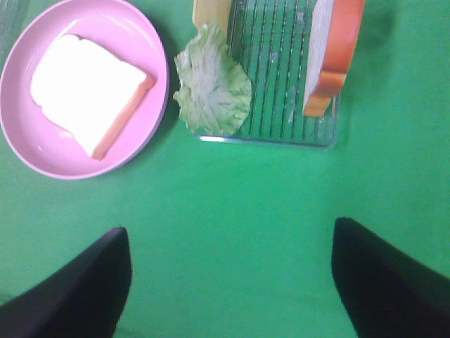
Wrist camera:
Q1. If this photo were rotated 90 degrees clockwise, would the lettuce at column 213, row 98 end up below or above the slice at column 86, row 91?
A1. below

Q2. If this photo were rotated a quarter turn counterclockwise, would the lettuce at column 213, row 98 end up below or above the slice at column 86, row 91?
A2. above

